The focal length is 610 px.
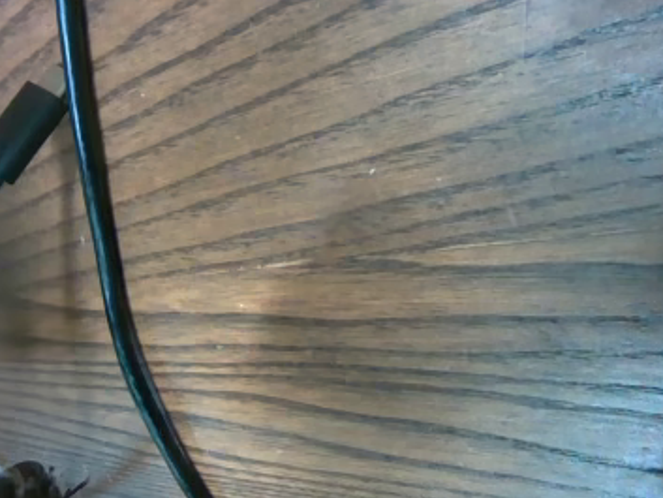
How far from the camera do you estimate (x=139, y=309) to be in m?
0.163

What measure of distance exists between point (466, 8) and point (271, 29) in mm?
37

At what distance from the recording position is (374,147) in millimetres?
109

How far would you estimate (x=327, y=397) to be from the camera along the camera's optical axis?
13.6cm

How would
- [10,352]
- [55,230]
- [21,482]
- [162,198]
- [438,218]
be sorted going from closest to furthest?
[21,482]
[438,218]
[162,198]
[55,230]
[10,352]

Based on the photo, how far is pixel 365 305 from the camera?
0.121m

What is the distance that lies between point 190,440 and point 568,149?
0.425 feet

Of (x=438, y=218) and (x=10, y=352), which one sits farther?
(x=10, y=352)

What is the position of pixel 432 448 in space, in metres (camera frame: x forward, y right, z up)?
(0.124, 0.021, -0.041)

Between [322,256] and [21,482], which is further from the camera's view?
[322,256]

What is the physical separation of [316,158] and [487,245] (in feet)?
0.119

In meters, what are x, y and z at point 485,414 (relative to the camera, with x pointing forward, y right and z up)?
(0.114, 0.030, -0.032)

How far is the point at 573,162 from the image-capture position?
91 millimetres

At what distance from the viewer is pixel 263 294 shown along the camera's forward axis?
0.446 feet

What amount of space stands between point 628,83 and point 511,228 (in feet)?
0.092

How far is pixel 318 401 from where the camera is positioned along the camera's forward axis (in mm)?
138

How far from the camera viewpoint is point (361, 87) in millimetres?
106

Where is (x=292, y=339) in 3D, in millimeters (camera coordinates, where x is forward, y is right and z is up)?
(136, -8, -20)

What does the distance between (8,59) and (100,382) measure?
93 millimetres

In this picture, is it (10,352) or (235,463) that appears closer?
(235,463)

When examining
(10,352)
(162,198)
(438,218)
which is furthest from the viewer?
(10,352)

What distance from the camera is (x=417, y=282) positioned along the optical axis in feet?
0.370
